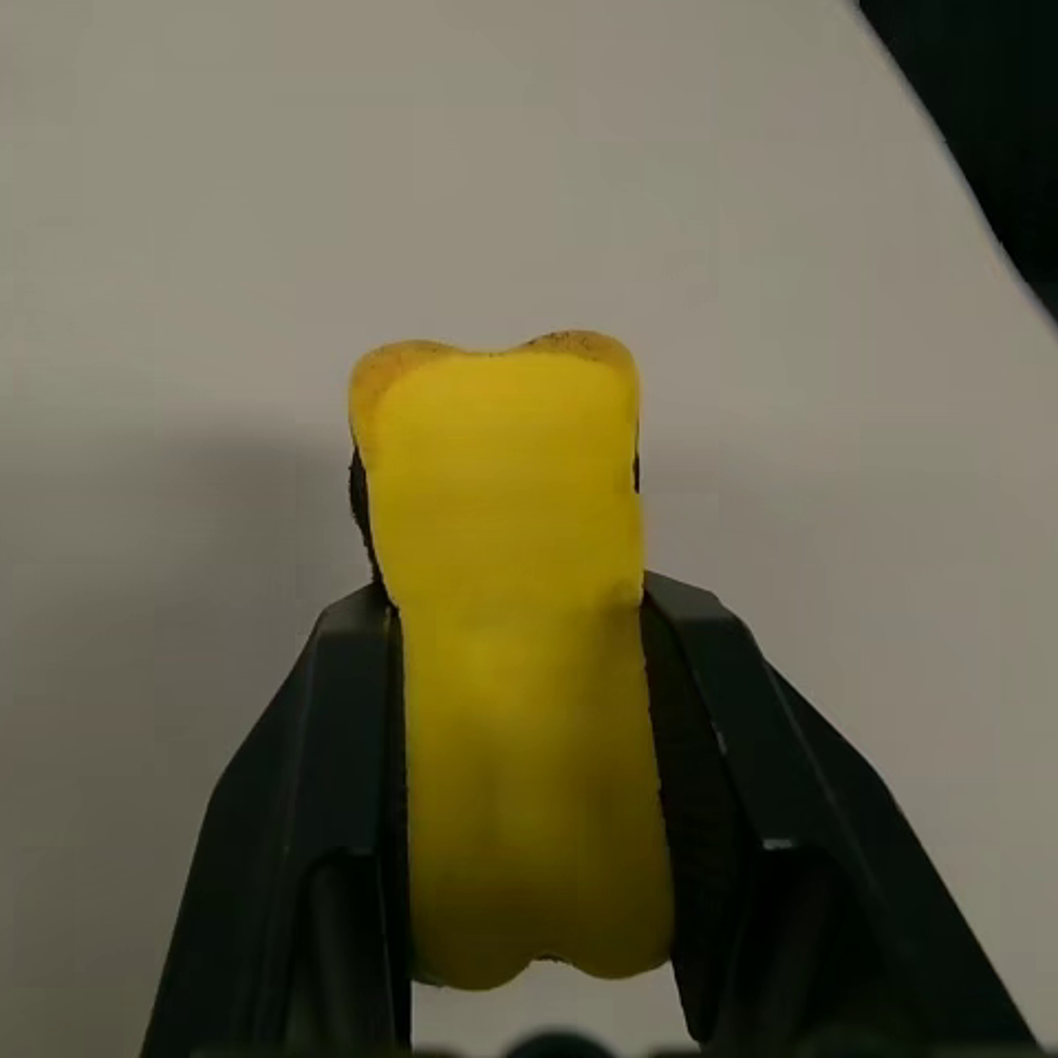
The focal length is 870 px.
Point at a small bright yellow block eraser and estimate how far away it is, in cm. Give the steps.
Location: (497, 457)
Opposite edges: (491, 354), (532, 959)
Apparent size = √((532 - 491)² + (959 - 354)²) = 606 px
Real size ≈ 5.8 cm
Depth = focal length × real size / apparent size = 870 × 5.8 / 606 = 8.3 cm
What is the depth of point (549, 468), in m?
0.089
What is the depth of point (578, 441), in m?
0.090
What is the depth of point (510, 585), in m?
0.085
